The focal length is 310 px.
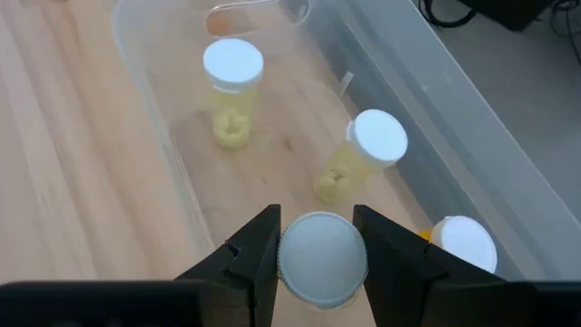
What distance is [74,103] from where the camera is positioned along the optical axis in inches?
7.28

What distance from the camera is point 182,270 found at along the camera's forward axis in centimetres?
16.0

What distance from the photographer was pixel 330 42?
24.8cm

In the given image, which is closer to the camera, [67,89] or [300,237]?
[300,237]

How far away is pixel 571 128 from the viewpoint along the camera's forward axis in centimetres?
145.8

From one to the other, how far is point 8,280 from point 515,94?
1.86 metres

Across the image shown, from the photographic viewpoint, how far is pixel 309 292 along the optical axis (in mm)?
81

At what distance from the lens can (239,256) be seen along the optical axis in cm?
6.6

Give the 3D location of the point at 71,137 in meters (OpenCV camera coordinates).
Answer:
(-0.128, -0.015, 0.176)

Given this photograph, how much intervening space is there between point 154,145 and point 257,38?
0.386ft

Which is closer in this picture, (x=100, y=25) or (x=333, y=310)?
(x=333, y=310)

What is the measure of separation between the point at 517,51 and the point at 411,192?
1939 mm

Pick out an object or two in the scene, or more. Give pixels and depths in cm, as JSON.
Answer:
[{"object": "white-capped medicine bottle", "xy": [321, 259], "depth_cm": 8.4}]

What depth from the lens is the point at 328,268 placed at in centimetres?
8.4

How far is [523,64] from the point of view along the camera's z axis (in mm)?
1593

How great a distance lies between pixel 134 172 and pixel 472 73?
1.69 meters

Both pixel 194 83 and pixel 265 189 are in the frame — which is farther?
pixel 194 83

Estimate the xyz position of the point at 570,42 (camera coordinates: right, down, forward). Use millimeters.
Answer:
(1669, -718, 1782)
